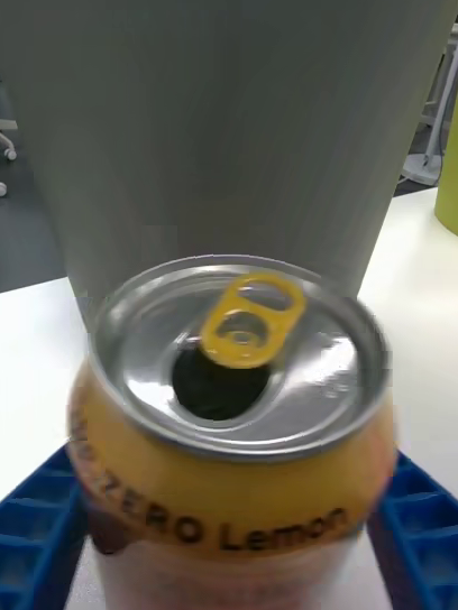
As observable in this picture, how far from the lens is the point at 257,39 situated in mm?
120

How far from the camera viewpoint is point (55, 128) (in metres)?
0.151

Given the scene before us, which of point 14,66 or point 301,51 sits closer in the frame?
point 301,51

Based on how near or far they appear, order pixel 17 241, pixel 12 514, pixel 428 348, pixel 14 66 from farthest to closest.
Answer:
1. pixel 17 241
2. pixel 428 348
3. pixel 14 66
4. pixel 12 514

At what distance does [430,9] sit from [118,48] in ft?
0.318

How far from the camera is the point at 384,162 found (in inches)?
6.70

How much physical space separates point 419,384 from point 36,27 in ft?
0.780

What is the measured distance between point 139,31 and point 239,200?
5.8 centimetres

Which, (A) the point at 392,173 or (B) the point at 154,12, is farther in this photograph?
(A) the point at 392,173

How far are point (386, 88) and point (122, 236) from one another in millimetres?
106

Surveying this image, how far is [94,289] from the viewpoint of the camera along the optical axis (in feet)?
0.654

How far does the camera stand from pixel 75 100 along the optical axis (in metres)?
0.138

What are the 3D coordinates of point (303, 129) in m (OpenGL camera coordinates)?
(0.024, 0.056, -0.140)

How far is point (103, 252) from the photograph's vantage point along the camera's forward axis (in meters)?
0.178

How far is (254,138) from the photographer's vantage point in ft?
0.454

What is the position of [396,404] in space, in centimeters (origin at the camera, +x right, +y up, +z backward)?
(8.9, -5.3, -23.4)

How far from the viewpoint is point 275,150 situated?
14.3cm

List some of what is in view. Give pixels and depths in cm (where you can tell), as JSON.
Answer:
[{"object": "can", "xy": [231, 442]}, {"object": "gray bin", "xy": [219, 95], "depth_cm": 12.9}]
